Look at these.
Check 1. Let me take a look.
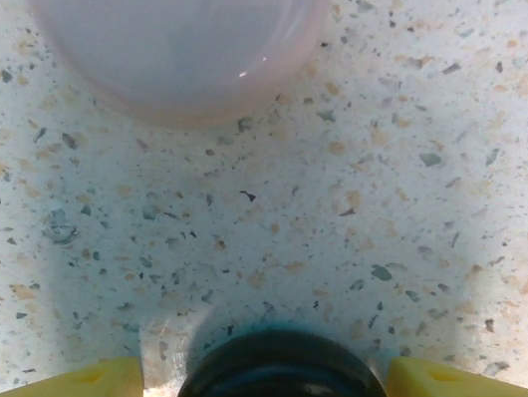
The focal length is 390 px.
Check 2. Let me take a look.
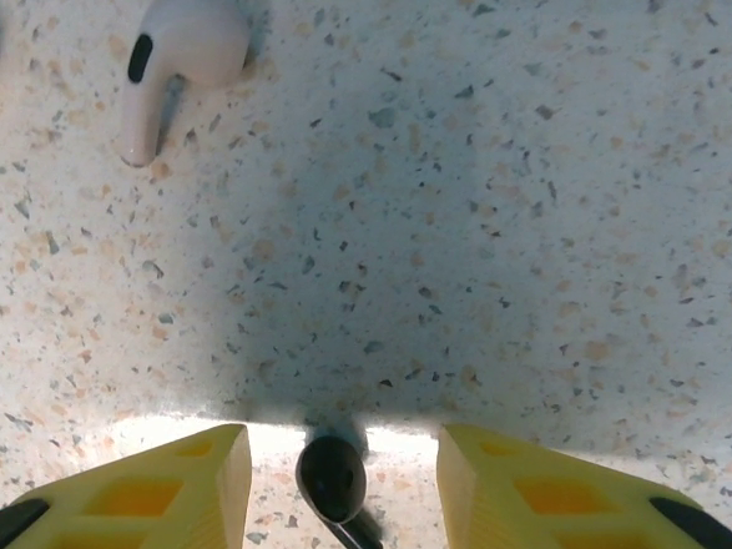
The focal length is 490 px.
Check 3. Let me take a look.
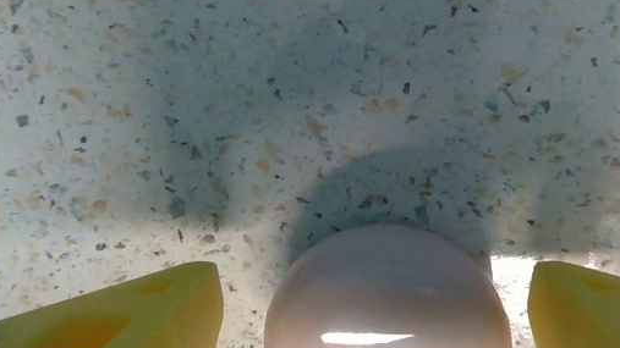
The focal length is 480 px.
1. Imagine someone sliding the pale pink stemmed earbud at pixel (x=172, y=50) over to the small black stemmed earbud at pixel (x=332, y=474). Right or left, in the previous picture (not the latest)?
right
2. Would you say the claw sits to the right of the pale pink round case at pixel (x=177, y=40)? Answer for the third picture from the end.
yes
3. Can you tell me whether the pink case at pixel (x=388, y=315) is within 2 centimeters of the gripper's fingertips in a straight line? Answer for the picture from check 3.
yes
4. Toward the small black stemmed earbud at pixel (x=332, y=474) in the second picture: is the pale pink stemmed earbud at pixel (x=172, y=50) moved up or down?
down
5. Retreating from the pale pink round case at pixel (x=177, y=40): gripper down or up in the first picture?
down
